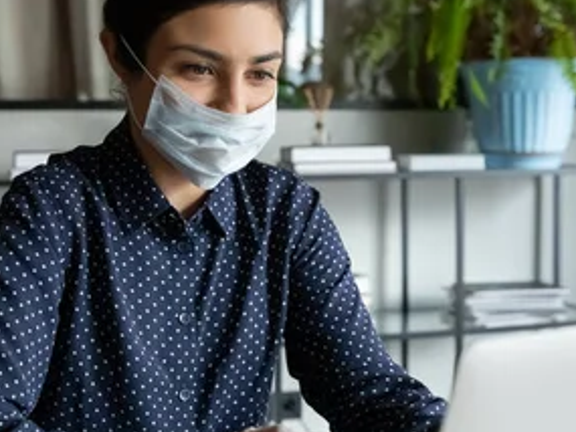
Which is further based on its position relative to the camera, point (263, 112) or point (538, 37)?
point (538, 37)

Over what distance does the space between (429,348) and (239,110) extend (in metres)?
1.81

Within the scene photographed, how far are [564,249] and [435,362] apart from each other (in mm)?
469

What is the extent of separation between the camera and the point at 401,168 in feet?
8.86

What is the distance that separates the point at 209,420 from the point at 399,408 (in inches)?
9.3

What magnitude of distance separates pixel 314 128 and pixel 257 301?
154 centimetres

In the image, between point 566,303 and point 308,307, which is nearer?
point 308,307

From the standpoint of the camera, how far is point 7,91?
2.72 m

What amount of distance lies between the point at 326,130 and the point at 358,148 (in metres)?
0.28

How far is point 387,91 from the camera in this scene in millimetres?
2988

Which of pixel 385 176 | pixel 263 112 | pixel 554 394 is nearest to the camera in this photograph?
pixel 554 394

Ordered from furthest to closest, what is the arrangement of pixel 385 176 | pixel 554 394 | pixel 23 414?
pixel 385 176 > pixel 23 414 > pixel 554 394

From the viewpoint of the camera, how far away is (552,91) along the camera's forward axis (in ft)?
8.74

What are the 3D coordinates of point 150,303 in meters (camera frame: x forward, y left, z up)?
(1.31, 0.15, -0.10)

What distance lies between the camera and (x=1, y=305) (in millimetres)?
1118

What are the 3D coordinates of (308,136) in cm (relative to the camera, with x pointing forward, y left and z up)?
(288, -5, 20)

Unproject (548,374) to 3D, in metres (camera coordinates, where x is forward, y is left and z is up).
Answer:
(0.66, -0.15, -0.09)

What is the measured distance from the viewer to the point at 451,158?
271 centimetres

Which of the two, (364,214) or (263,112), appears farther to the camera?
(364,214)

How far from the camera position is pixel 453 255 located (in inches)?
119

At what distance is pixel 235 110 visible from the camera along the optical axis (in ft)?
4.31

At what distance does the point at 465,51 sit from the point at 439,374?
0.83 m

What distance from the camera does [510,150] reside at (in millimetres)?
2704
